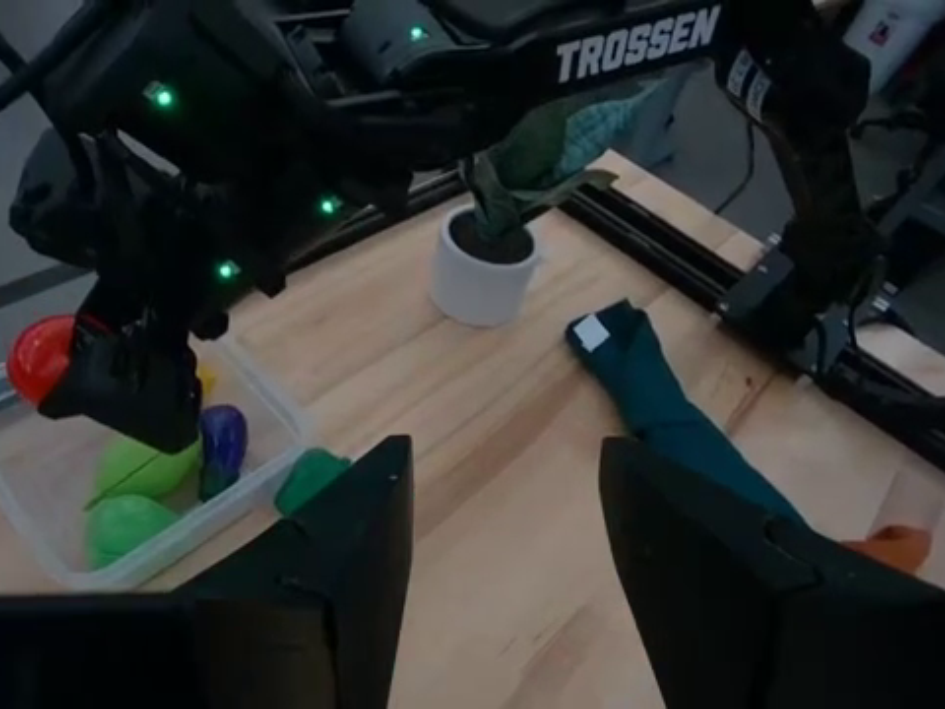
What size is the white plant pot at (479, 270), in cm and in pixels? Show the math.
Real span ≈ 9.0 cm
Opposite edges: (436, 252), (526, 288)
Apparent span = √((526 - 436)² + (288 - 252)²) = 97 px
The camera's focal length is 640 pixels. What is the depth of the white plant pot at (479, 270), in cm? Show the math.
Distance = focal length · real span / apparent span = 640 · 9.0 / 97 = 59.4 cm
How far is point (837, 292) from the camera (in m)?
0.617
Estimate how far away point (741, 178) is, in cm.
296.4
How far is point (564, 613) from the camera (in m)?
0.447
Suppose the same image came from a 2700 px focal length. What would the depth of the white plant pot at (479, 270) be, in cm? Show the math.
Distance = focal length · real span / apparent span = 2700 · 9.0 / 97 = 250.5 cm
